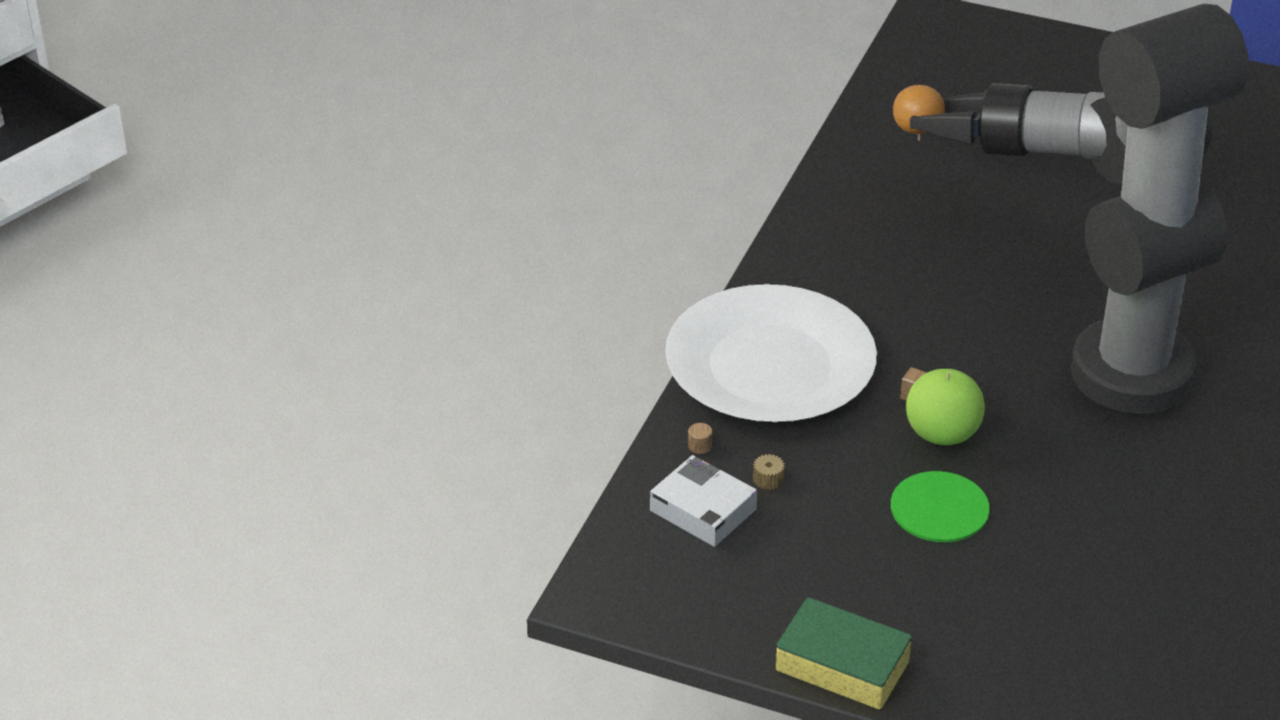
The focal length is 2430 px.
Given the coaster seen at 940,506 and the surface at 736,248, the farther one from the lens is the surface at 736,248.
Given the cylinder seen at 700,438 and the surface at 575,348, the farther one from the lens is the surface at 575,348.
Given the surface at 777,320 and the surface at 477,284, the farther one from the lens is the surface at 477,284.
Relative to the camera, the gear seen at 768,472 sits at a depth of 2.54m.
